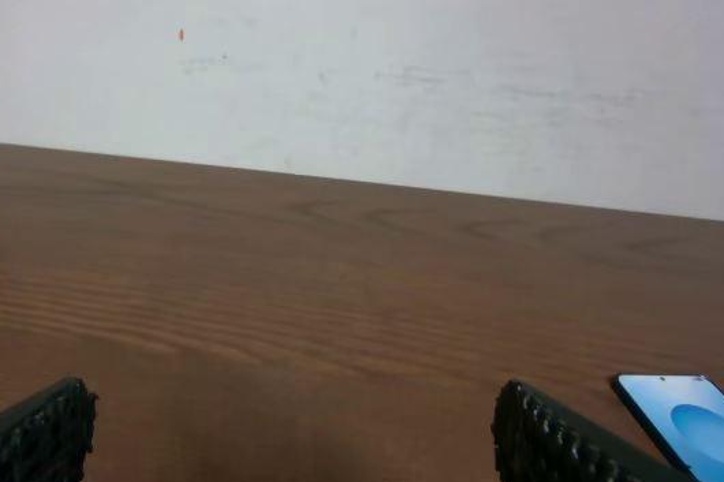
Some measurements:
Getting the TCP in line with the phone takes 26.9 centimeters right and 16.4 centimeters down.
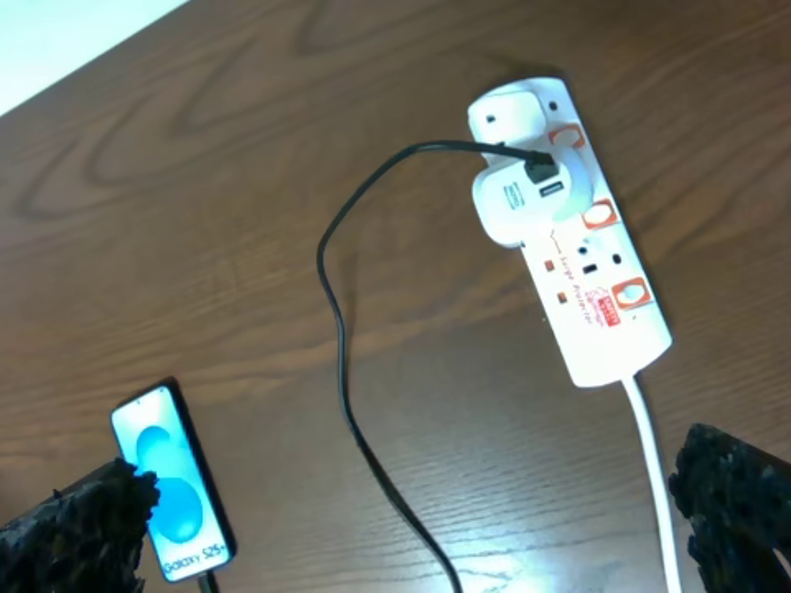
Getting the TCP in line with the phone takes 16.9 centimeters left and 29.9 centimeters down.
